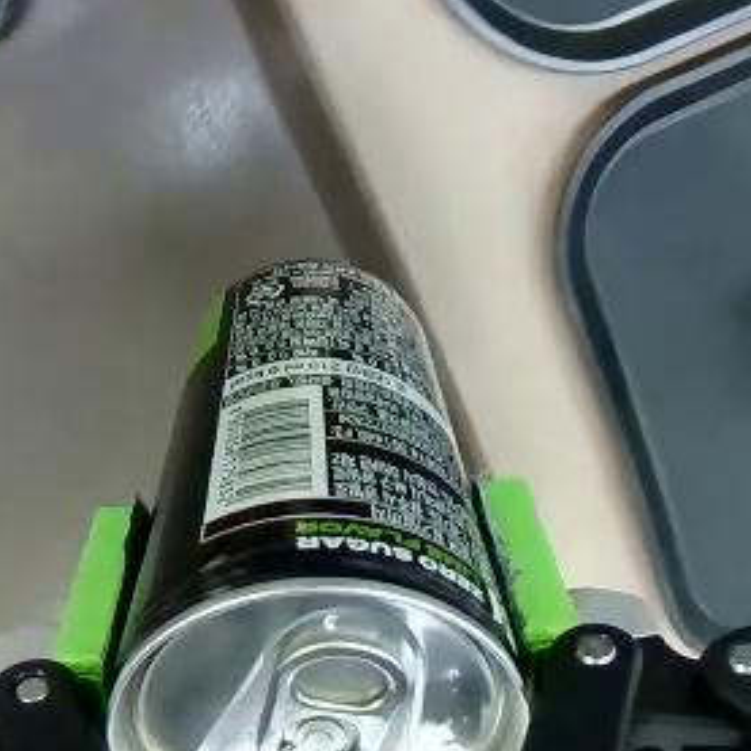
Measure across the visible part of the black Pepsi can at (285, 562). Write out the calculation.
Physical size ≈ 4.5 cm
Opposite edges: (142, 562), (492, 562)
Size in the image = 492 − 142 = 350 px
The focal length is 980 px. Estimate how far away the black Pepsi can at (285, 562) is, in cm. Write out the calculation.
Depth = focal length × physical size ÷ size in the image = 980 × 4.5 ÷ 350 = 12.6 cm
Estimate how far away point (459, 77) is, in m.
0.333
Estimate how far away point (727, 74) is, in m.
0.324
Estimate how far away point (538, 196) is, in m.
0.342
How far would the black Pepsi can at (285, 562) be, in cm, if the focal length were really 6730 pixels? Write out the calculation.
Depth = focal length × physical size ÷ size in the image = 6730 × 4.5 ÷ 350 = 86.5 cm
